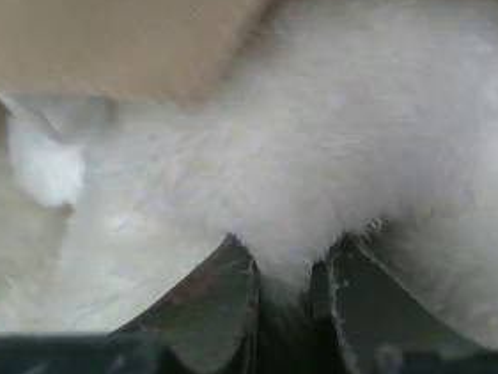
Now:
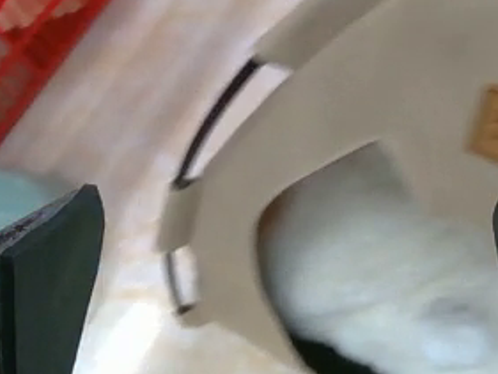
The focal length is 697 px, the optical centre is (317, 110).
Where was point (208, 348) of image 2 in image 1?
out of view
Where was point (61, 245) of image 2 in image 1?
on the gripper
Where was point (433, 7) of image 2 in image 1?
out of view
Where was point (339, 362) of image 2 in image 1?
out of view
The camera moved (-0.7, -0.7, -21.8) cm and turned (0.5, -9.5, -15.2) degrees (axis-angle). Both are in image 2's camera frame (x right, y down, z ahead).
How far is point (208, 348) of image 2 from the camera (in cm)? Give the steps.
Match in image 1: out of view, so can't triangulate
Estimated depth ≈ 50.9 cm
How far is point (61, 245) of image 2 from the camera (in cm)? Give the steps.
Match in image 1: it moves with the camera, so can't triangulate
Estimated depth ≈ 12.2 cm
